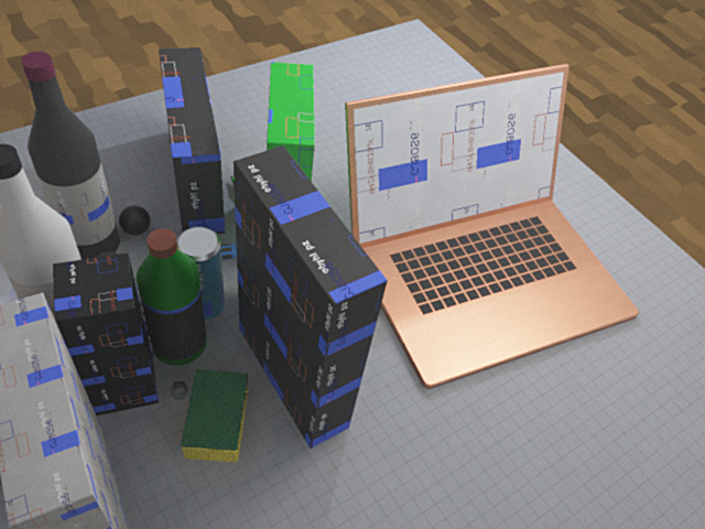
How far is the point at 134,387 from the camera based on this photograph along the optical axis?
2.446ft

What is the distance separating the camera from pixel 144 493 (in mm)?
723

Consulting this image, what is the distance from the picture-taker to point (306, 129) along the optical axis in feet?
2.59

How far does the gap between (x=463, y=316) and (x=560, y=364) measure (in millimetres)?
145

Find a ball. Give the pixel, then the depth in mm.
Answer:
(134,219), 914 mm

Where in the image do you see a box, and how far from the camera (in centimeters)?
(193,139), 85.3 centimeters

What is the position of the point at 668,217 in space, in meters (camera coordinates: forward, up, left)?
(2.001, 0.143, -0.964)

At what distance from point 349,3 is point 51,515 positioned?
7.928ft

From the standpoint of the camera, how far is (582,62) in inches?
97.71

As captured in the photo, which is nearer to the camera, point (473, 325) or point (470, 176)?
point (473, 325)

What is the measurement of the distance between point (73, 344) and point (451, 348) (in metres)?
0.47

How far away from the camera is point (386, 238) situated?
0.97 m

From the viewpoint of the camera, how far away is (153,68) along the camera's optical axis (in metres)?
2.16

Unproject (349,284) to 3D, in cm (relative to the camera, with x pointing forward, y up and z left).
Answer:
(55.6, -1.7, 0.2)

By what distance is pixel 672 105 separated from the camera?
2375 mm

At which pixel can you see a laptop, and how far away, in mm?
(474,224), 1020 mm

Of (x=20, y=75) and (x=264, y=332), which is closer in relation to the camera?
(x=264, y=332)

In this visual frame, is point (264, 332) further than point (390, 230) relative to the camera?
No

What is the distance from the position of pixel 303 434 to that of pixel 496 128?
1.697 ft

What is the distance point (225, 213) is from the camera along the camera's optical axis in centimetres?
99.1
